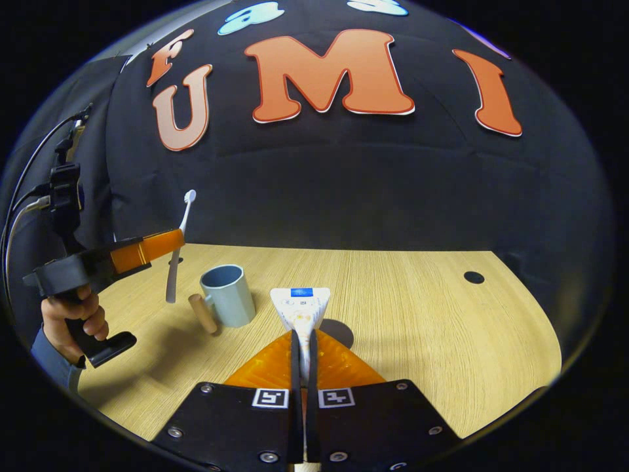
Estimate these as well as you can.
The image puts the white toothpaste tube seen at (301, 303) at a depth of 0.154 meters.
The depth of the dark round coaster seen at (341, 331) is 0.273 meters.
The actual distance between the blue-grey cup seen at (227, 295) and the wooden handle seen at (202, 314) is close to 0.047 meters.
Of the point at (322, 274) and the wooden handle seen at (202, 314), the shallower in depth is the wooden handle seen at (202, 314).
